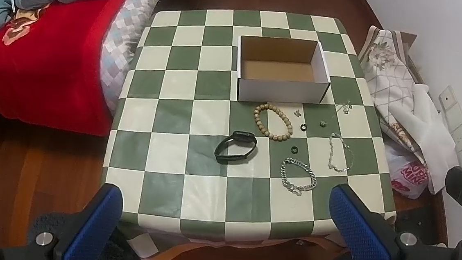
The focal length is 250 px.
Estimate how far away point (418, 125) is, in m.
0.652
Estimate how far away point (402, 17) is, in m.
1.012
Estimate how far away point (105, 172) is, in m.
0.433
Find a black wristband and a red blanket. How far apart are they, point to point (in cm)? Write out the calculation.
Black wristband: pixel (244, 137), depth ≈ 44.2 cm
Red blanket: pixel (37, 71), depth ≈ 56.8 cm
Offset across the image ≈ 59.5 cm
Depth offset = 56.8 - 44.2 = 12.6 cm
Distance = √(offset across the image² + depth offset²) = √(59.5² + 12.6²) = 60.8 cm
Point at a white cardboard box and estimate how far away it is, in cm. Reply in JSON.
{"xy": [280, 71], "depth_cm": 55.7}
